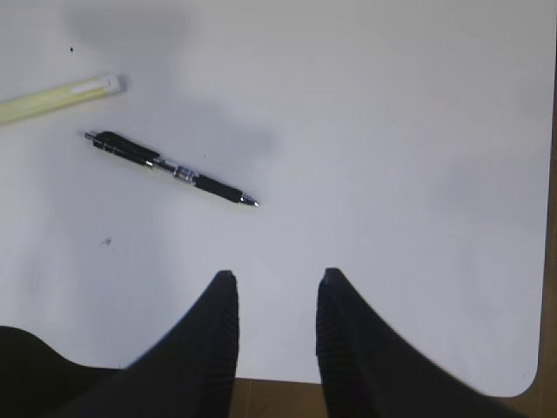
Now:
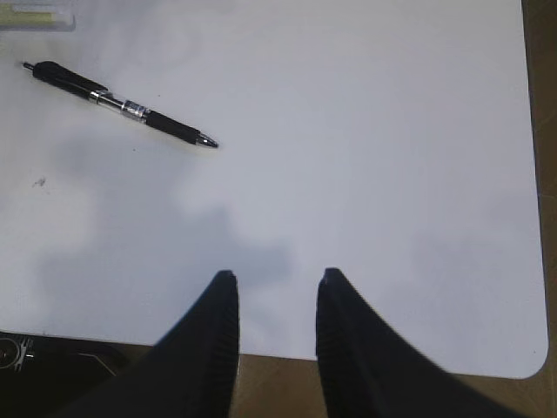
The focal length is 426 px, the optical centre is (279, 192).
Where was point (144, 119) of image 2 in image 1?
[193, 182]
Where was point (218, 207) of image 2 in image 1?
[258, 259]
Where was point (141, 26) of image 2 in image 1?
[185, 88]
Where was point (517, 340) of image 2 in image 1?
[510, 366]
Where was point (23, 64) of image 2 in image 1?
[84, 134]
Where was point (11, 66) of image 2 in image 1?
[75, 137]
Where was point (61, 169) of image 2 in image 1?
[125, 231]
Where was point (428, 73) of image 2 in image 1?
[453, 120]
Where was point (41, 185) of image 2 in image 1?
[107, 243]
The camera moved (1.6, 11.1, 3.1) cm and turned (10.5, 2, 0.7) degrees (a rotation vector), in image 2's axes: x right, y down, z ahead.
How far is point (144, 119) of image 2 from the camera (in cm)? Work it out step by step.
Match in image 1: (193, 182)
Lens distortion: small
Corrected for the turn = (193, 182) rotated by (-10.5, -2, -0.7) degrees = (177, 262)
Parallax in y = 262 − 119 = 143 px
Pixels from centre = 262 − 192 = 70 px
Depth = (focal length × move down − pixels from centre × move ahead) ÷ parallax = (426 × 11.1 − 70 × 3.1) ÷ 143 = (4728.6 − 217) ÷ 143 = 4511.6 ÷ 143 = 31.5 cm
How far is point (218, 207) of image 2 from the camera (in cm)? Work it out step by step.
Match in image 1: (258, 259)
Lens distortion: small
Corrected for the turn = (258, 259) rotated by (-10.5, -2, -0.7) degrees = (243, 343)
Parallax in y = 343 − 207 = 136 px
Pixels from centre = 343 − 192 = 151 px
Depth = (focal length × move down − pixels from centre × move ahead) ÷ parallax = (426 × 11.1 − 151 × 3.1) ÷ 136 = (4728.6 − 468.1) ÷ 136 = 4260.5 ÷ 136 = 31.3 cm
